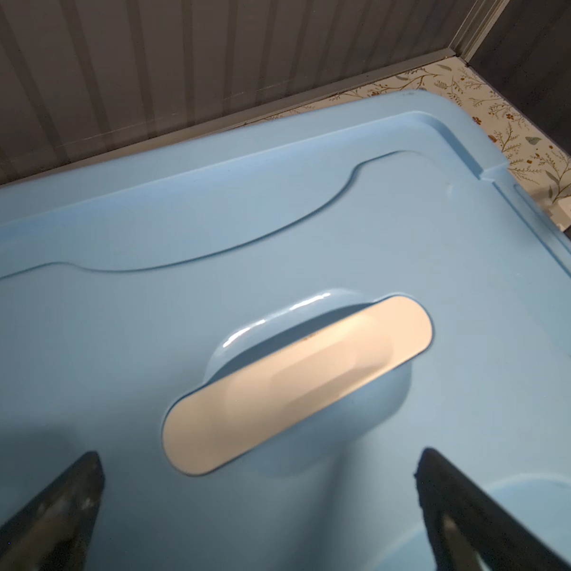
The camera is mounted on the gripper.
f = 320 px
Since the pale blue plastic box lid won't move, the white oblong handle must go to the left in the image to meet it.
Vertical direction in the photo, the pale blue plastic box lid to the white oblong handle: down.
